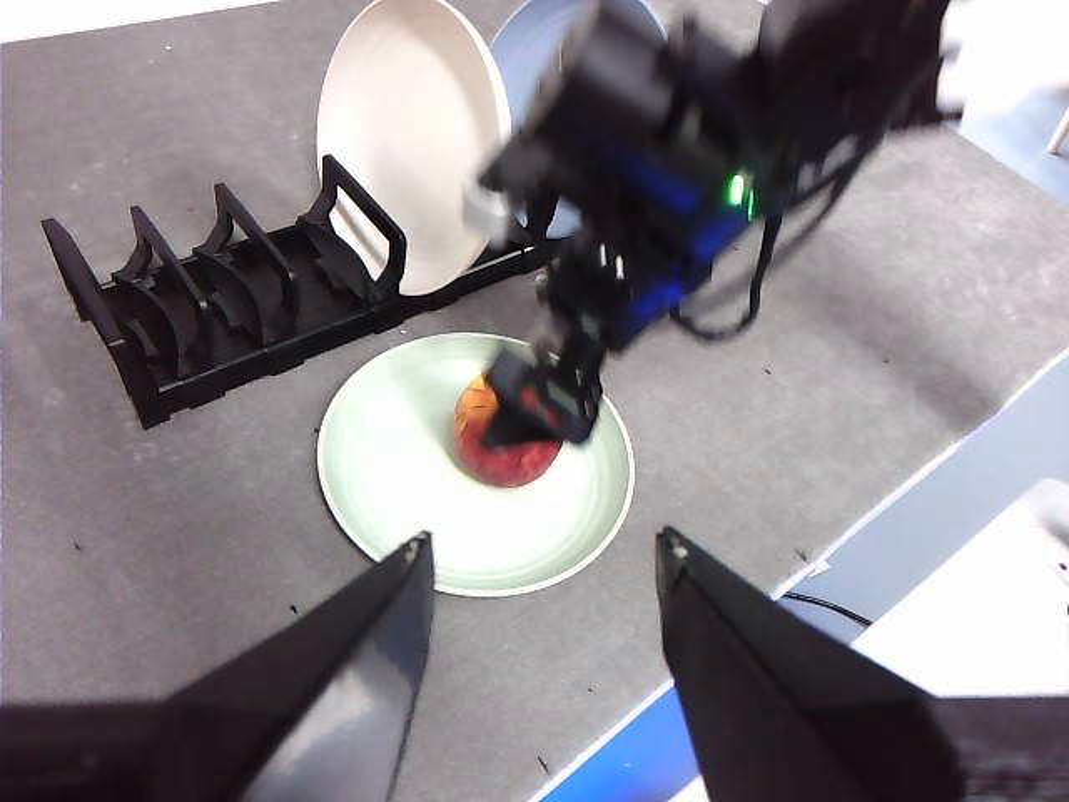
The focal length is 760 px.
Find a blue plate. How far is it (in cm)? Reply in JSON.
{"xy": [525, 45], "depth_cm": 63.0}
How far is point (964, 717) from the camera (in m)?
0.056
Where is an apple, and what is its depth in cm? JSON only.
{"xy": [506, 466], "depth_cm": 46.7}
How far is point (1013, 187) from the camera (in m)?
0.845
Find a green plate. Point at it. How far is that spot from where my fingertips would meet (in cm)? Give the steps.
Where the fingertips would meet: pixel (546, 555), depth ≈ 13.3 cm
Green plate: pixel (506, 542), depth ≈ 47.3 cm
Ahead = object depth - fingertip depth = 47.3 - 13.3 = 34.0 cm
Right of the fingertips ≈ -2.5 cm
Down from the fingertips ≈ 6.1 cm
Distance = √(ahead² + right² + down²) = √(34.0² + (-2.5)² + 6.1²) = 34.6 cm
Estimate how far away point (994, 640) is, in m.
0.483
